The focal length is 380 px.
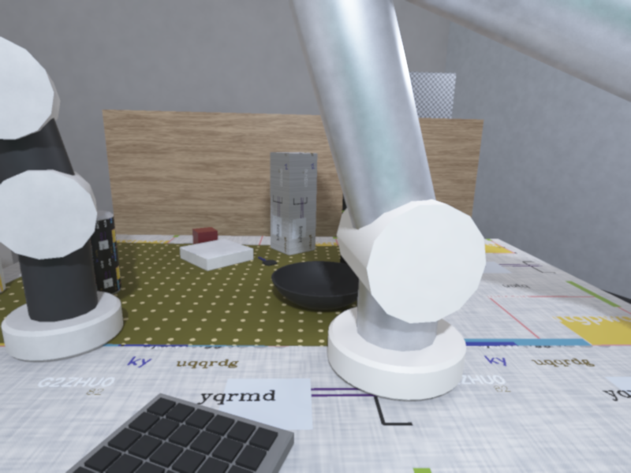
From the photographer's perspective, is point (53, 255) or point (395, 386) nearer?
point (395, 386)

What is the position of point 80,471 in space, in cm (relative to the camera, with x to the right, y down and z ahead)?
(-15.6, 15.6, 25.0)

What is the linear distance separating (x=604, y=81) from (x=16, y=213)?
1.680ft

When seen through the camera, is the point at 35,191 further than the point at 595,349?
No

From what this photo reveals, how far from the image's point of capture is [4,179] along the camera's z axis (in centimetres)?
36.8

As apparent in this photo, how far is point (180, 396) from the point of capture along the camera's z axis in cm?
35.1

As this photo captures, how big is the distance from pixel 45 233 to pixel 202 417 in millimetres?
242

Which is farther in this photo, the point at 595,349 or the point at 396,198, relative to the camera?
the point at 595,349

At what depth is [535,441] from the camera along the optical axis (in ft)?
1.006

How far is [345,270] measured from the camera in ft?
2.012

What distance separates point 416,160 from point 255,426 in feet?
0.837

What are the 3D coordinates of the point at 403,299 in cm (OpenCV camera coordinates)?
(7.7, 5.6, 33.2)

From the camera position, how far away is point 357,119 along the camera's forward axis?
31.0 cm

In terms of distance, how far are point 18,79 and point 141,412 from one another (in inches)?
12.32

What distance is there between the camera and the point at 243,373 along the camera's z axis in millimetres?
388

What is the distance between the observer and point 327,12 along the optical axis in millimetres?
288

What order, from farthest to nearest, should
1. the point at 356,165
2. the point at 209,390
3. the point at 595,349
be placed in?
the point at 595,349 → the point at 209,390 → the point at 356,165

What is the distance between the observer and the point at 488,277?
2.242 feet

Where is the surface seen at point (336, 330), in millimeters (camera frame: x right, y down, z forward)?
(22, 101, 404)

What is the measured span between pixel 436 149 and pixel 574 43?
85.6 cm

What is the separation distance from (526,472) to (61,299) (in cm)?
46.1

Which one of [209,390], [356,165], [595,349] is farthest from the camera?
[595,349]

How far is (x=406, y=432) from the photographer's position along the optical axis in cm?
31.3
